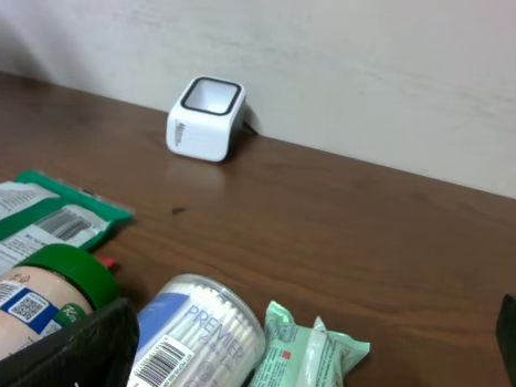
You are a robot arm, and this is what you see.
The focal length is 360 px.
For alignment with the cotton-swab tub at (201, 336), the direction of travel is left.
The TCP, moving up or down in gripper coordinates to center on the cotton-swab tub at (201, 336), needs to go 8 centimeters down.
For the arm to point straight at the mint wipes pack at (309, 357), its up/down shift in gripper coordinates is 12 centimeters down.
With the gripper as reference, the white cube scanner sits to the left.
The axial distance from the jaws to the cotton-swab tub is 7 centimeters.
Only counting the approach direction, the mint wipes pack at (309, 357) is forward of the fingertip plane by 10 centimeters.
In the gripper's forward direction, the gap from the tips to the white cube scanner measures 41 centimeters.
